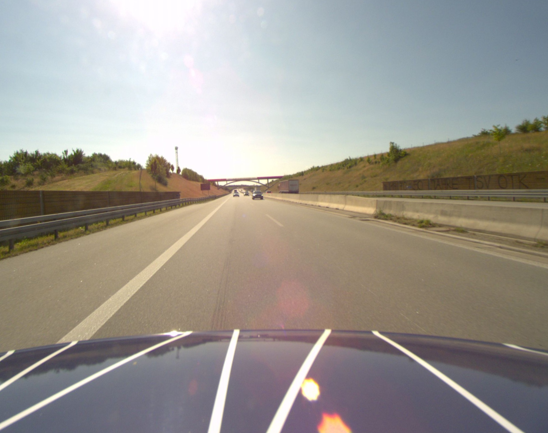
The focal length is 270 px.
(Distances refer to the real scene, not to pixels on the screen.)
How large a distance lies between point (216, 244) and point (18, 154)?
68.1 m

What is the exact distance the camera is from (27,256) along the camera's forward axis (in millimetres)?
6852

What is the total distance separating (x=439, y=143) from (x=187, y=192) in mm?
53639

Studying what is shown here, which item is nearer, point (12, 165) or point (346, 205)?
point (346, 205)

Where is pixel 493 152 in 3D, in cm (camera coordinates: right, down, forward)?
(2731, -832, 3804)

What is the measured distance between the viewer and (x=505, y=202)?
22288 mm

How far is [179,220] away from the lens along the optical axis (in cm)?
1546

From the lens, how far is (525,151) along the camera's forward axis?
34.0 meters

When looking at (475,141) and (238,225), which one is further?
(475,141)

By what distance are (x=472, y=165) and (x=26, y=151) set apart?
81.8m

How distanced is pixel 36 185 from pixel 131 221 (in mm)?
38395

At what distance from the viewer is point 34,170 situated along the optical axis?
162ft

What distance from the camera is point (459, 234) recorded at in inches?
366

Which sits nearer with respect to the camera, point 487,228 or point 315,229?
point 487,228

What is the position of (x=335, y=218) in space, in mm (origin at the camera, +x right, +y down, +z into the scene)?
(3020, 46, 14714)

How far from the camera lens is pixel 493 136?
45.1m

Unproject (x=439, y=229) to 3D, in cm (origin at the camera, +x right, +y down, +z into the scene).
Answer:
(548, 39, 1015)

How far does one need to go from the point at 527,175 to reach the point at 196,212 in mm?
25873

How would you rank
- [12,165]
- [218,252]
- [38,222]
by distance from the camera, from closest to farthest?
[218,252], [38,222], [12,165]

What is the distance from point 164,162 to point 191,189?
11.7 meters

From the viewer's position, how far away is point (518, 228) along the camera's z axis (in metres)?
8.00

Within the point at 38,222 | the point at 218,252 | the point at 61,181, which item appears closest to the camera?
the point at 218,252

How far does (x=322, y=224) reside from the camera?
1230cm
